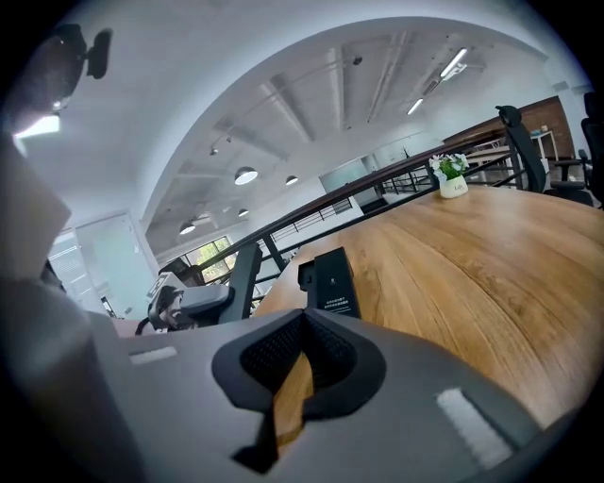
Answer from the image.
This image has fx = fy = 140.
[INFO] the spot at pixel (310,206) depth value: 0.882 m
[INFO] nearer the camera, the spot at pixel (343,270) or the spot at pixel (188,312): the spot at pixel (188,312)
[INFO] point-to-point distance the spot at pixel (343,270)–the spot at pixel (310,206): 0.681 m
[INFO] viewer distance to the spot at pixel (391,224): 0.526 m
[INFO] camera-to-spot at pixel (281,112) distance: 2.656 m
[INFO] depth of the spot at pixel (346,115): 3.331 m
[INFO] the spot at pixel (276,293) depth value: 0.463 m
